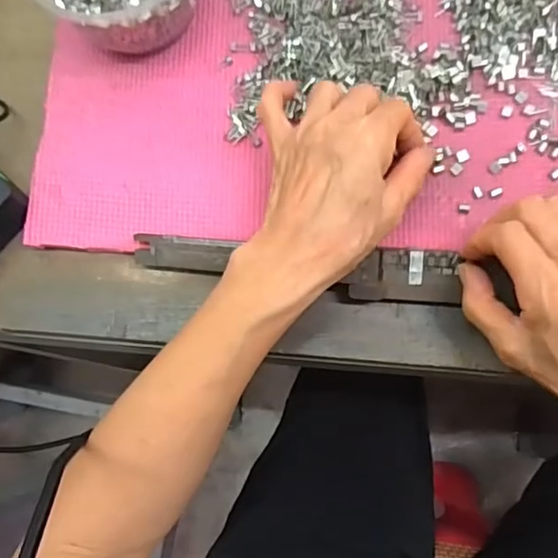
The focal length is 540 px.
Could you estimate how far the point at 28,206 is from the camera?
0.381m

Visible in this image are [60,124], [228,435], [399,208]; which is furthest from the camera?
[228,435]

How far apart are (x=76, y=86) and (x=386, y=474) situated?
1.369 feet

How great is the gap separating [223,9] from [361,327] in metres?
0.239

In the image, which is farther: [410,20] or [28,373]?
[28,373]

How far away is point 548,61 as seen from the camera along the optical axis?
1.194 feet

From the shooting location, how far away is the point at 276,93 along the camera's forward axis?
335 millimetres

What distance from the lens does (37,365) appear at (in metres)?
1.122

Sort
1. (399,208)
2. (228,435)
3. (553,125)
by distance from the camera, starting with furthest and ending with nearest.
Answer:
(228,435) > (553,125) > (399,208)

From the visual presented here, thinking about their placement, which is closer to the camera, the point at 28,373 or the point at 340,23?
the point at 340,23

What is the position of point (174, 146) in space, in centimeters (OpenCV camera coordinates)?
(-7.0, -8.7, 38.5)

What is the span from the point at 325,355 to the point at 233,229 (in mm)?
103

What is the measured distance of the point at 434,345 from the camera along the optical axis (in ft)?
1.122

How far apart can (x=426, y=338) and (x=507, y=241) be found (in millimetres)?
90

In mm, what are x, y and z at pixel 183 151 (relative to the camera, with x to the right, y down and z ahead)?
(-64, -83, 384)

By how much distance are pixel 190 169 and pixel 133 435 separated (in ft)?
0.601

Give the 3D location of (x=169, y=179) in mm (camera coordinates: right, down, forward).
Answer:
(-73, -64, 380)

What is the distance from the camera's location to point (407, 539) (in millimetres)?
480

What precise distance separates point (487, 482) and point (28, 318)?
878 mm

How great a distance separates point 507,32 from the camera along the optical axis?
0.369 m

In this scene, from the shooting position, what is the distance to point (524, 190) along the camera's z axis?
1.139ft

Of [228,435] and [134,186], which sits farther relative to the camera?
[228,435]

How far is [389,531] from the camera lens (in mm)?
473
